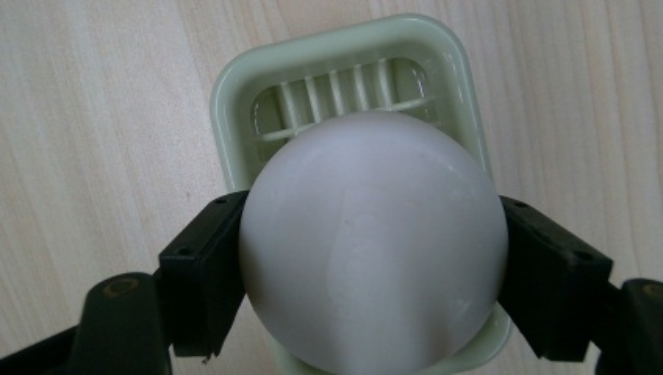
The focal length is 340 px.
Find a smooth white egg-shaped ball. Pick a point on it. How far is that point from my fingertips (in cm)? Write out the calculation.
Where the fingertips would meet: at (357, 207), depth ≈ 11.2 cm
Smooth white egg-shaped ball: at (374, 230), depth ≈ 7.0 cm
Ahead = object depth − fingertip depth = 7.0 − 11.2 = -4.2 cm
Right of the fingertips ≈ 0.0 cm
Down from the fingertips ≈ 0.2 cm
Straight-line distance = √(ahead² + right² + down²) = √((-4.2)² + 0.0² + 0.2²) = 4.2 cm
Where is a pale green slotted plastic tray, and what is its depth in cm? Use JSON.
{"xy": [388, 64], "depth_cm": 11.7}
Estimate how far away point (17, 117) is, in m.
0.137
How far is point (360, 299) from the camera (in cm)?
7.2
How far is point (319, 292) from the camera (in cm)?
7.3
